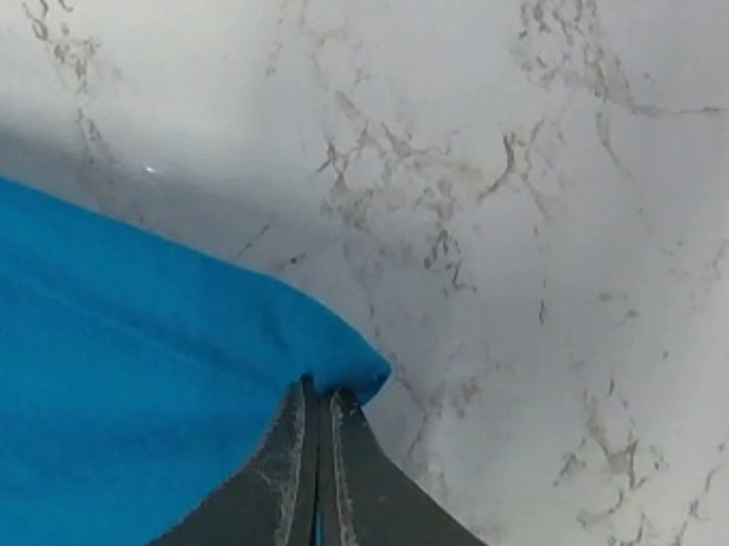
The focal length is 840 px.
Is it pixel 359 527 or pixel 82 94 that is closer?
pixel 359 527

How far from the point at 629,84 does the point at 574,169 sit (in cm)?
1.9

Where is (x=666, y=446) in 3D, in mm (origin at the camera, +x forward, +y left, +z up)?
(176, -63, -36)

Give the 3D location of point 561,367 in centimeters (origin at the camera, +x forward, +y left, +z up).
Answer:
(17.6, -4.1, -2.0)

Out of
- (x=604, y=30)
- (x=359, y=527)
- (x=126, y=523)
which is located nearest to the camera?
(x=359, y=527)

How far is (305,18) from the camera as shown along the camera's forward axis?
6.76 inches

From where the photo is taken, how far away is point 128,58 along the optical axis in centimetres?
17.8

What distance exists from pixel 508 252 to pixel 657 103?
41 millimetres

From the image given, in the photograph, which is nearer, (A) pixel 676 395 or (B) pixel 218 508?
(B) pixel 218 508

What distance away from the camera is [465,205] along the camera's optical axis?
17.3cm

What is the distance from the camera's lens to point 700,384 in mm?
173

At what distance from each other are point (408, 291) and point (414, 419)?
1.12 inches

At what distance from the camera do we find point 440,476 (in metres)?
0.183

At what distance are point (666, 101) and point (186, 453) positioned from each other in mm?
128

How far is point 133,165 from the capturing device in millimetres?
181

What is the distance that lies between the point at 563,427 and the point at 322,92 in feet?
0.285

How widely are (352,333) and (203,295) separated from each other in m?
0.034

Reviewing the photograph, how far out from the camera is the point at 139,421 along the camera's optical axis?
192 mm

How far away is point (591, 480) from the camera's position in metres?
0.179

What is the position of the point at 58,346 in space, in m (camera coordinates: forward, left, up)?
(0.192, 0.072, -0.017)

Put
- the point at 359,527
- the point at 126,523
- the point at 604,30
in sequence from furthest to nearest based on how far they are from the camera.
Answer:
the point at 126,523 > the point at 604,30 > the point at 359,527

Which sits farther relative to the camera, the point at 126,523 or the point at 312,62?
the point at 126,523

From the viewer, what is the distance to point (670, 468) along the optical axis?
6.94 inches
